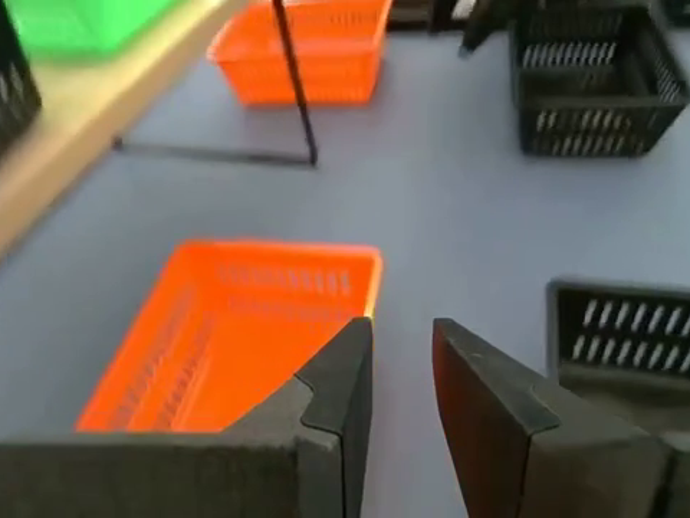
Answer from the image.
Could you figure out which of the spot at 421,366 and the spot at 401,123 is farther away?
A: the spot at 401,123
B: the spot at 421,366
A
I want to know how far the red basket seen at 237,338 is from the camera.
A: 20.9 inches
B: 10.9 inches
B
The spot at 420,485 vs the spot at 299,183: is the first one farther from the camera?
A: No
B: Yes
A
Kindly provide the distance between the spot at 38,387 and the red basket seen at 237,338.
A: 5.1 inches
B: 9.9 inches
A
